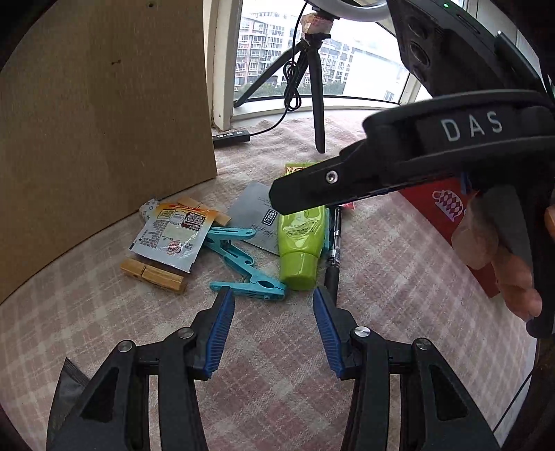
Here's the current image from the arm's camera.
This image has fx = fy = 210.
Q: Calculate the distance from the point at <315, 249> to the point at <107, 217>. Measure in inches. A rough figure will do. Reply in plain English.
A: Straight-line distance, the point at <315, 249> to the point at <107, 217>: 8 in.
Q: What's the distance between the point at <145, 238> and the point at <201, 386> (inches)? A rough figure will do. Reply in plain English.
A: The Euclidean distance from the point at <145, 238> to the point at <201, 386> measures 5 in.
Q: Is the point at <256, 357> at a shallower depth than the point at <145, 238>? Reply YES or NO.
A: YES
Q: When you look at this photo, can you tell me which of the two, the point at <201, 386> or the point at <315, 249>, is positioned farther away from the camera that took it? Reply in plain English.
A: For the point at <201, 386> versus the point at <315, 249>, the deeper object is the point at <315, 249>.
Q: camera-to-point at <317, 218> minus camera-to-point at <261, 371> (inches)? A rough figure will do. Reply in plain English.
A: Measured from the camera, the point at <317, 218> sits behind the point at <261, 371> by 2 in.
